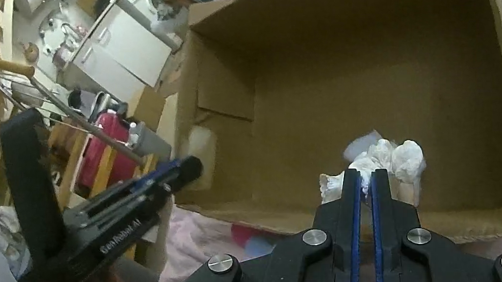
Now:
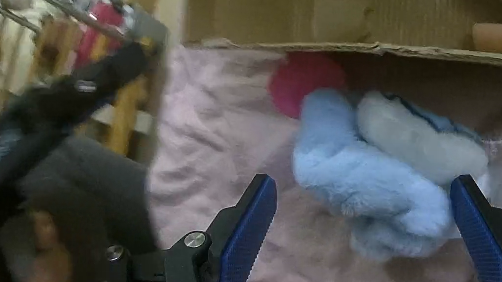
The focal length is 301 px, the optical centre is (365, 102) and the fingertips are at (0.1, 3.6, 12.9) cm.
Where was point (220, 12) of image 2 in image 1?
[194, 190]
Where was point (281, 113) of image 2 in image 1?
[239, 246]
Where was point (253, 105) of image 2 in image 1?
[226, 238]
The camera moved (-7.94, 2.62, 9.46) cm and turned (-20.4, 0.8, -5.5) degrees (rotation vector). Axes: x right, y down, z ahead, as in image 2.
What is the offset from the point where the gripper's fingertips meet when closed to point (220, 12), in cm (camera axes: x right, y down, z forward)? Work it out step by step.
Match in image 1: (194, 190)
Lens distortion: too large to triangulate
Depth by eye ~ 16.4 cm
Right of the camera ~ -9.0 cm
Down from the camera ~ -5.6 cm
From the fingertips = (right, down, depth) - fingertips = (-9.0, -5.6, 16.4) - (0.1, 3.6, 12.9) = (-9.1, -9.2, 3.5) cm
Between the fingers? no
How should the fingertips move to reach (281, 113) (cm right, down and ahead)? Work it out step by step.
Match in image 1: (239, 246)
Lens distortion: too large to triangulate
Depth by eye ~ 20.3 cm
Right of the camera ~ -5.9 cm
Down from the camera ~ 0.8 cm
From the fingertips = (right, down, depth) - fingertips = (-5.9, 0.8, 20.3) - (0.1, 3.6, 12.9) = (-6.0, -2.8, 7.4) cm
Between the fingers? no
